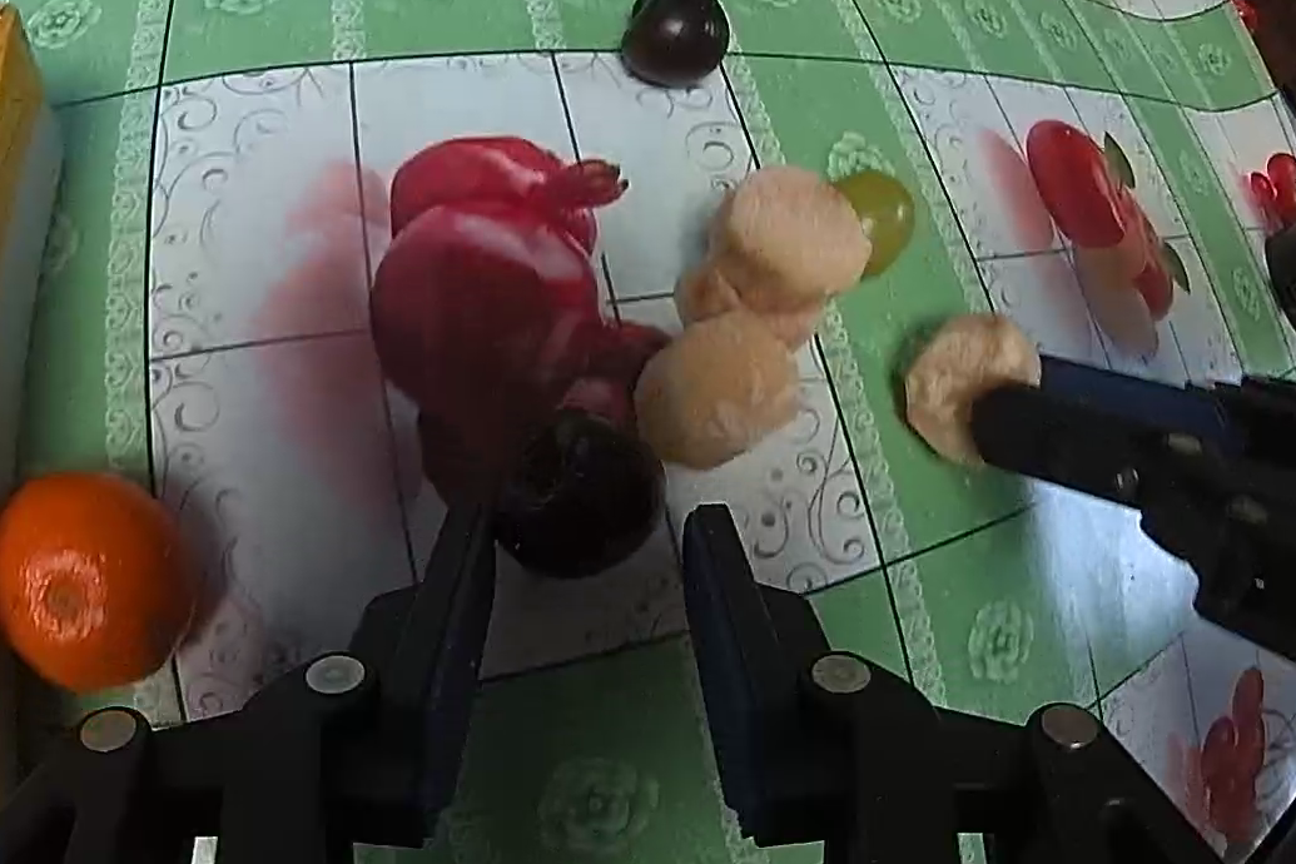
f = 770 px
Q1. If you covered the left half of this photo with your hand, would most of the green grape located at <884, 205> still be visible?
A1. yes

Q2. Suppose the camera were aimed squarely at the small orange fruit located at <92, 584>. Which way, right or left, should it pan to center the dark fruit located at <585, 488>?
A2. right

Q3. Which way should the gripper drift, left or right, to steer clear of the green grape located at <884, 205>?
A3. left

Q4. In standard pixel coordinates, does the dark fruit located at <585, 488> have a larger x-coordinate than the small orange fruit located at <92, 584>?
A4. yes

